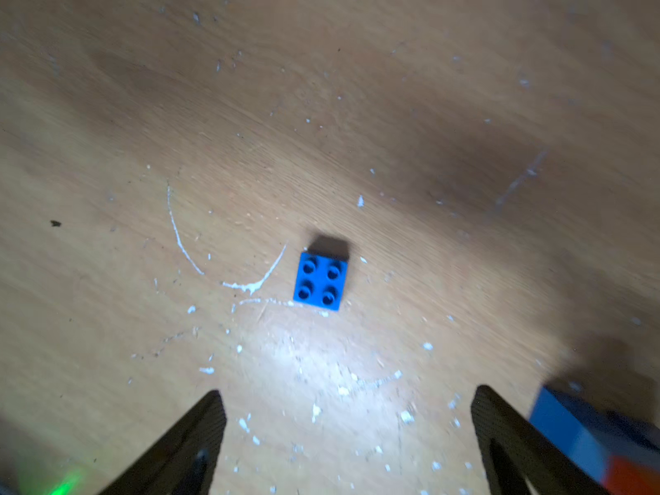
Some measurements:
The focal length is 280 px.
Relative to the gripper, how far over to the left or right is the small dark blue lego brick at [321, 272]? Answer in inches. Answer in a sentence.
The horizontal offset in the image from the tool tip to the small dark blue lego brick at [321, 272] is 0.6 inches left.
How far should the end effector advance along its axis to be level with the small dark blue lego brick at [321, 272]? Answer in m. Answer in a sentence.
Depth-wise, along the approach, the small dark blue lego brick at [321, 272] lies in front of the fingers by 0.089 metres.
